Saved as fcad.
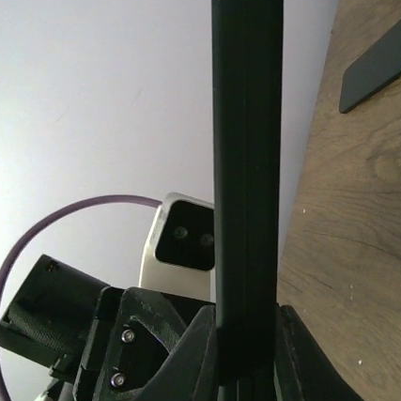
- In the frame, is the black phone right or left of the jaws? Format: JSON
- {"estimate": "right"}
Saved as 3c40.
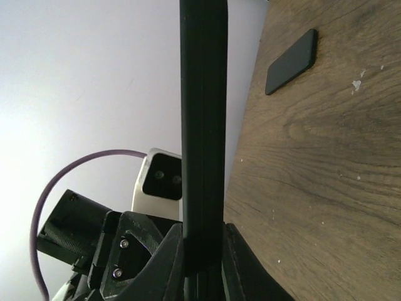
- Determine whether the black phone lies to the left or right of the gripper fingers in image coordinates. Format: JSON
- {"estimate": "right"}
